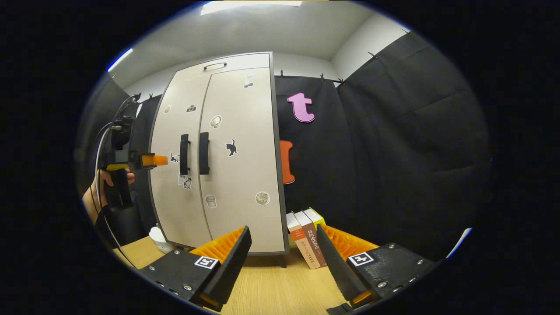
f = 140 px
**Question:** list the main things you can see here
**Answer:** cabinet, stickers, black handles, pink and orange-red letters, books, black curtains, grippers

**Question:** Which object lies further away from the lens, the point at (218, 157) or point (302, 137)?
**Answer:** point (302, 137)

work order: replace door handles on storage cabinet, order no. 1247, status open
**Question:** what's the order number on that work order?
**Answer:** the order number is 1247.

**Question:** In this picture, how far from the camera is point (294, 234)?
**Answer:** 15.1 inches

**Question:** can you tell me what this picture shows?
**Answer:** it's a wide fisheye view of a pale two-door cabinet with stickers on it, standing in front of black curtains, with gripper fingers at the bottom of the frame.

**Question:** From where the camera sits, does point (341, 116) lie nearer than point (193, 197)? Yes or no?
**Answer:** no

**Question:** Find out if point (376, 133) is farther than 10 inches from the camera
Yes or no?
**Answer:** yes

